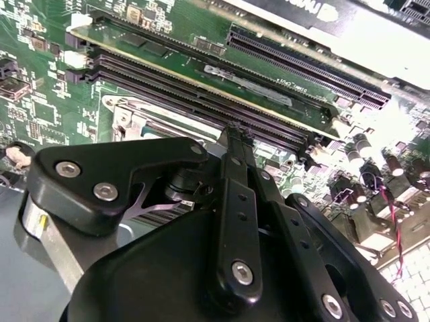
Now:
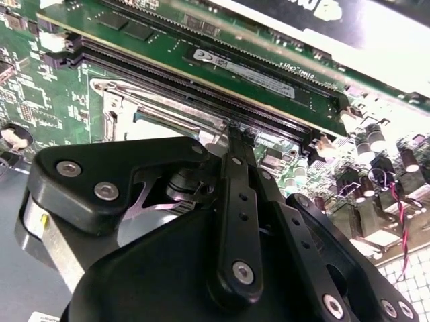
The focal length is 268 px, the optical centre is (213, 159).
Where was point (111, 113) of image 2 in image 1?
[119, 127]
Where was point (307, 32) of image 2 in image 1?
[312, 30]
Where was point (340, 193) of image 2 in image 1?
[335, 200]
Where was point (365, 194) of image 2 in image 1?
[358, 200]
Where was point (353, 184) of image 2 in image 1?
[346, 190]
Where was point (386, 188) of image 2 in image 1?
[377, 191]
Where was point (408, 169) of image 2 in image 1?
[394, 173]
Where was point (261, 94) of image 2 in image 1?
[263, 101]
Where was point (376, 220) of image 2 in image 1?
[370, 225]
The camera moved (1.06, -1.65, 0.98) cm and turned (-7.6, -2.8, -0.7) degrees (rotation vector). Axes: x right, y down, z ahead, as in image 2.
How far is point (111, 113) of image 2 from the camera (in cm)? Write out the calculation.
Same point in image 1: (119, 127)
Lens distortion: small
Corrected for the turn = (119, 127) rotated by (7.6, 2.8, 0.7) degrees = (132, 90)
Parallax in y = 90 - 113 = -23 px
Pixels from centre = 90 - 159 = -69 px
Depth = (focal length × move down - pixels from centre × move ahead) / parallax = (268 × (-1.65) - (-69) × 0.98) / (-23) = (-442.2 - (-67.62)) / (-23) = -374.58 / (-23) = 16.3 cm
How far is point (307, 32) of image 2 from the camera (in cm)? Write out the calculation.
Same point in image 1: (312, 30)
Lens distortion: small
Corrected for the turn = (312, 30) rotated by (7.6, 2.8, 0.7) degrees = (338, -19)
Parallax in y = -19 - 32 = -51 px
Pixels from centre = -19 - 159 = -178 px
Depth = (focal length × move down - pixels from centre × move ahead) / parallax = (268 × (-1.65) - (-178) × 0.98) / (-51) = (-442.2 - (-174.44)) / (-51) = -267.76 / (-51) = 5.3 cm
